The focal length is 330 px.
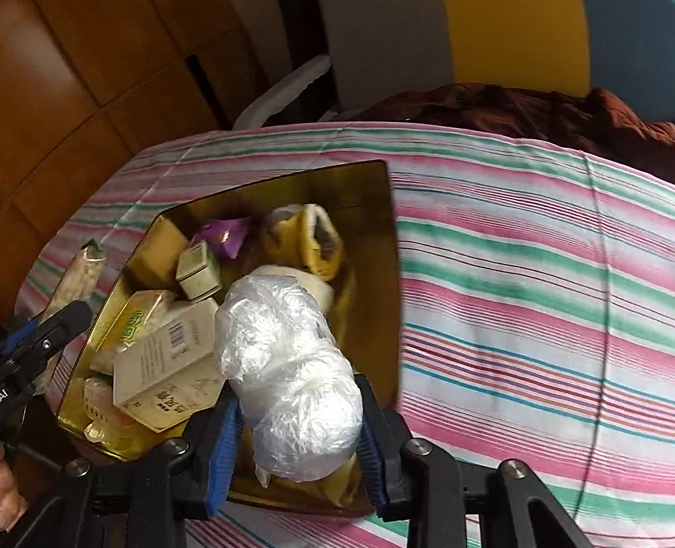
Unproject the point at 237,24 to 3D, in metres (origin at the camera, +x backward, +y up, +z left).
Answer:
(-1.090, 1.089, 0.383)

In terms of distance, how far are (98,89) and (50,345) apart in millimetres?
988

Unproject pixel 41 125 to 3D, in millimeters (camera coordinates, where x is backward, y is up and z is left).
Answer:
(-559, 426, 770)

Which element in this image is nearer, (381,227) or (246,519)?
(246,519)

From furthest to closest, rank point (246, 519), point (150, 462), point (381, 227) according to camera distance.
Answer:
point (381, 227) → point (246, 519) → point (150, 462)

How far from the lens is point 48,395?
0.277 metres

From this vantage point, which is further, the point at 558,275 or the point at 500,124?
the point at 500,124

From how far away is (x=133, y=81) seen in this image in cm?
78.6

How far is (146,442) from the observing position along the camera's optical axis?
0.715 ft

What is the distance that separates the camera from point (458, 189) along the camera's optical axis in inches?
12.69

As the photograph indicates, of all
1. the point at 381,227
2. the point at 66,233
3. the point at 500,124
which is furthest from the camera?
the point at 66,233

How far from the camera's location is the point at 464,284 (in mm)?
251

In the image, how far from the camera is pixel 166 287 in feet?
1.025

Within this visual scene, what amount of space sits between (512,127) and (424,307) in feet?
1.590

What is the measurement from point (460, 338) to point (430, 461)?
0.167 metres

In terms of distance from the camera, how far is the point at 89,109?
0.682m

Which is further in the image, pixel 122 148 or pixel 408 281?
pixel 122 148

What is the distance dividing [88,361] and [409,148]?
1.404 feet

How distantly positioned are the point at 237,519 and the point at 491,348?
208mm

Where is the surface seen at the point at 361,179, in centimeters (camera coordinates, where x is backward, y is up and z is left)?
(-30.7, 8.9, -2.4)

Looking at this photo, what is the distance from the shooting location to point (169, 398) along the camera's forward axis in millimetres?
200

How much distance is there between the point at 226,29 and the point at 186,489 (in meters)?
1.511

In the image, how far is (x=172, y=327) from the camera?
21.9 cm
